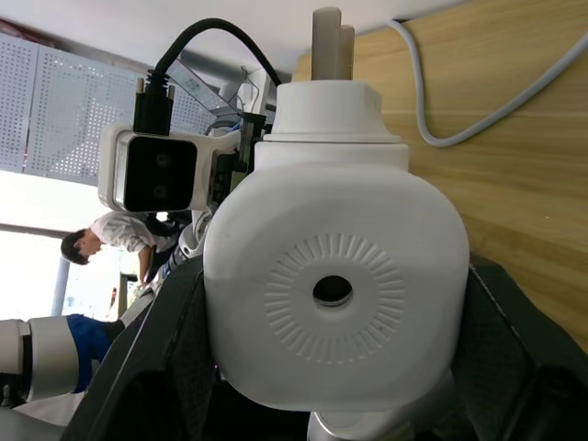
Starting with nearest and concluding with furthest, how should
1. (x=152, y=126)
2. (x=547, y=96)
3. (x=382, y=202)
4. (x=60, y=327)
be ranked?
(x=382, y=202) < (x=152, y=126) < (x=547, y=96) < (x=60, y=327)

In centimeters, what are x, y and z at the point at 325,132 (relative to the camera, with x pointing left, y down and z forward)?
(-0.7, -1.9, 7.6)

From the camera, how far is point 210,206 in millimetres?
223

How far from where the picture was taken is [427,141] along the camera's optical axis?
333 millimetres

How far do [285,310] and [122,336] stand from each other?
32 millimetres

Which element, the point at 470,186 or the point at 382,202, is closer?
the point at 382,202

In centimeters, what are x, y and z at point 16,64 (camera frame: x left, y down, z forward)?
(96.5, -55.0, 122.5)

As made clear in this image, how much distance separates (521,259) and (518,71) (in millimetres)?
144

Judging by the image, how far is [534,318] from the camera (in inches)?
2.47

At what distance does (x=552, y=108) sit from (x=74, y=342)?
15.98 inches

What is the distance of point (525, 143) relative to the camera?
253 millimetres

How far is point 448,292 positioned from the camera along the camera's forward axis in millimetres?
75

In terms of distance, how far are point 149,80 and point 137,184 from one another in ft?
0.183

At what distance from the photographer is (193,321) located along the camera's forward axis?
7.3 centimetres

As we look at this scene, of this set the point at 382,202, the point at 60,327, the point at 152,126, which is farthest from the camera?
the point at 60,327

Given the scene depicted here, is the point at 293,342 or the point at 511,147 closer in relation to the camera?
the point at 293,342

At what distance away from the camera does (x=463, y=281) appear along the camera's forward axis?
0.077 m

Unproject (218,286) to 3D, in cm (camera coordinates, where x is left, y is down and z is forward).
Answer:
(1.6, 1.4, 7.6)

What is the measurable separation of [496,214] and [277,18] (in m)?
0.421

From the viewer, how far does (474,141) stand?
292 mm

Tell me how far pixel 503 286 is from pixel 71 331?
1.084 feet

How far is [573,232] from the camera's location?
217 mm

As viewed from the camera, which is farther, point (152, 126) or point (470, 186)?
point (470, 186)
